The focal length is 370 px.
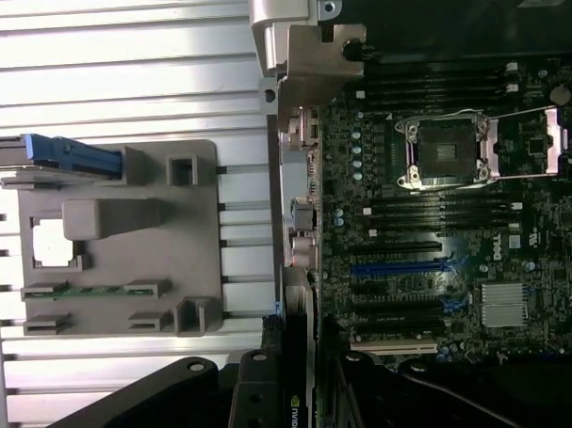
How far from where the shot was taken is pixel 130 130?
0.40 metres

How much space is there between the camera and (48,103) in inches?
15.94

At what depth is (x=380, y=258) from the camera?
0.38 m

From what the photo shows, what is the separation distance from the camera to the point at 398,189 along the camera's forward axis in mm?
378

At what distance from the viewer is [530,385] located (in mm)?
326

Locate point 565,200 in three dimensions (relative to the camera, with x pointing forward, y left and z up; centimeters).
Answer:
(37.5, -28.5, 1.3)

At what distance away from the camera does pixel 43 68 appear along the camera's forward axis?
1.323 feet

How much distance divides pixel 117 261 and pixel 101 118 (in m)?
0.16

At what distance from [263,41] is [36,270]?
0.33 meters

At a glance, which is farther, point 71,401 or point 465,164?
point 71,401

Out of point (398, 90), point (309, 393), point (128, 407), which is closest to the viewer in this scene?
point (128, 407)

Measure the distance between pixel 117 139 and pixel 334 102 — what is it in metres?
0.24

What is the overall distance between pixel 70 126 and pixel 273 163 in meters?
0.23

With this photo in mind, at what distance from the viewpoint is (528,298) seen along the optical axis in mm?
380

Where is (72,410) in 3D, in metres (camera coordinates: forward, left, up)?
(0.415, 0.243, -0.224)

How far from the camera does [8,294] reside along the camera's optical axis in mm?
412

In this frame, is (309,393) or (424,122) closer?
(309,393)

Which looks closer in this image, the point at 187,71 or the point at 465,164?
the point at 465,164

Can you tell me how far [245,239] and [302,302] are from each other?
268 millimetres

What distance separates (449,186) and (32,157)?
0.36 m

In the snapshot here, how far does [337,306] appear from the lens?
1.266 feet

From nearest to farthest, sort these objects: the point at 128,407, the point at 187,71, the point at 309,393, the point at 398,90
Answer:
the point at 128,407, the point at 309,393, the point at 398,90, the point at 187,71

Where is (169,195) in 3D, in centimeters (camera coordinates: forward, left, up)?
(39.8, 12.6, 2.0)
